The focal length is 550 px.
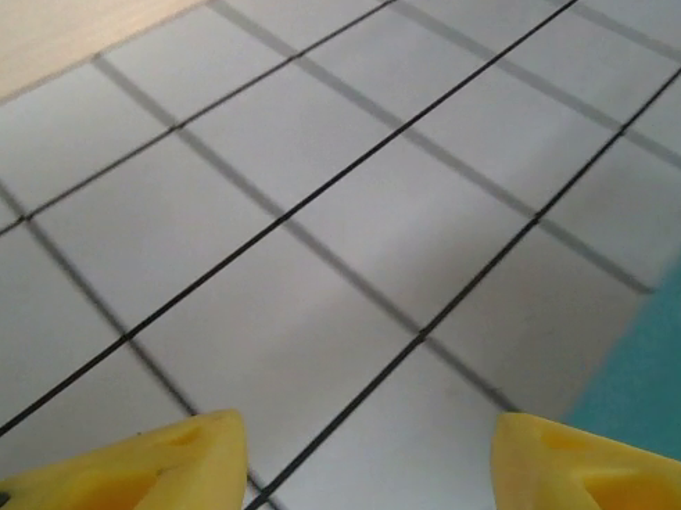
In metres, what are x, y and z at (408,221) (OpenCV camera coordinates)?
(0.038, -0.019, 0.302)

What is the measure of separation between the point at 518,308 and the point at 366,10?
265 mm

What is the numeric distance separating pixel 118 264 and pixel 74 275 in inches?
0.88

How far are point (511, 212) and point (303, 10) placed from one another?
23.1cm

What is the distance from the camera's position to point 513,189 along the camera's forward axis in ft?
1.032

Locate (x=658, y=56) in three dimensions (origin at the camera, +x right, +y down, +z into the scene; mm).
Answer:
(231, -145, 383)

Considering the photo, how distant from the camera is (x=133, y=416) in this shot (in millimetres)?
245

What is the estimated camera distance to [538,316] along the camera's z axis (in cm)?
27.0

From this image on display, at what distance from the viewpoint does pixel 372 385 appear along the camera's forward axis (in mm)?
252

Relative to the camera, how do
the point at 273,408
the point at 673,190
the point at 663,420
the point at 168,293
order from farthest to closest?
the point at 673,190, the point at 168,293, the point at 273,408, the point at 663,420

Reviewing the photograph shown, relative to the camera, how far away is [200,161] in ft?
1.074

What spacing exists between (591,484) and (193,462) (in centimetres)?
5.2

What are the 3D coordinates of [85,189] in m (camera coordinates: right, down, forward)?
(-0.146, -0.038, 0.316)

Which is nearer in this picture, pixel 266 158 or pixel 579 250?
pixel 579 250

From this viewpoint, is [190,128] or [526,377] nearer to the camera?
[526,377]

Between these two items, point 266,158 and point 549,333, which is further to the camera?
point 266,158

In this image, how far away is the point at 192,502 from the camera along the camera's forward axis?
0.067 m

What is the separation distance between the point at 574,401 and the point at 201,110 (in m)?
0.274

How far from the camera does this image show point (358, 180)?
12.54 inches

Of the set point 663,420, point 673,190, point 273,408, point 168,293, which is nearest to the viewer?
point 663,420

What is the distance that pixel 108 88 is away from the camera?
36.4 centimetres

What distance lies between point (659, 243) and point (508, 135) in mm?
108

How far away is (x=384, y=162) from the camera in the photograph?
0.326m
